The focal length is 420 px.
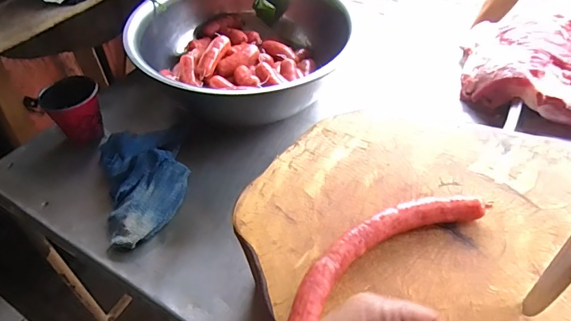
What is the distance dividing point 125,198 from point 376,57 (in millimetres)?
516

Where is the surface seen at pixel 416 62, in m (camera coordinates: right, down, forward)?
(0.250, -0.189, 0.814)

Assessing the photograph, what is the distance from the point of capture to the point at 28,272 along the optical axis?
1.257m

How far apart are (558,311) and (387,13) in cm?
71.9

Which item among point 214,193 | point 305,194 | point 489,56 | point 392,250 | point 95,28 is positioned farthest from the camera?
point 95,28

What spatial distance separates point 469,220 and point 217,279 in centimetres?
29.1

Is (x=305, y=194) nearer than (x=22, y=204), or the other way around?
(x=305, y=194)

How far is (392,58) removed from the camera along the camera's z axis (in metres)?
0.809

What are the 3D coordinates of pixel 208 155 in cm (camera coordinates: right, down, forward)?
(-11.9, -0.8, 64.5)

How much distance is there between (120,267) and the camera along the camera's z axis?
526 mm

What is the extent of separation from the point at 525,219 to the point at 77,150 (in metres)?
0.600

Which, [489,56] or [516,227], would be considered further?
[489,56]

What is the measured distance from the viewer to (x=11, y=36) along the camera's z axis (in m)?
0.628

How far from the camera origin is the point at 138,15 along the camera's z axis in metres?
0.697

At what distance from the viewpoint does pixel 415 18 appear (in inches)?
37.55

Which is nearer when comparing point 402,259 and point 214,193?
point 402,259

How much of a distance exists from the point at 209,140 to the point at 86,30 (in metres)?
0.409

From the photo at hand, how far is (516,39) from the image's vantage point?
2.335 feet

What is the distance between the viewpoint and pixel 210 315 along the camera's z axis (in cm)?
48.5

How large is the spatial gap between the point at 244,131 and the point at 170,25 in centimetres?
25.8

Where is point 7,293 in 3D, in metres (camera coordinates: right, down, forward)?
(-0.809, 0.386, 1.216)

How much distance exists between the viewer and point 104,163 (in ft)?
1.972

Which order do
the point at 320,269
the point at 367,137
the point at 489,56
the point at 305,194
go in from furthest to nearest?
the point at 489,56, the point at 367,137, the point at 305,194, the point at 320,269
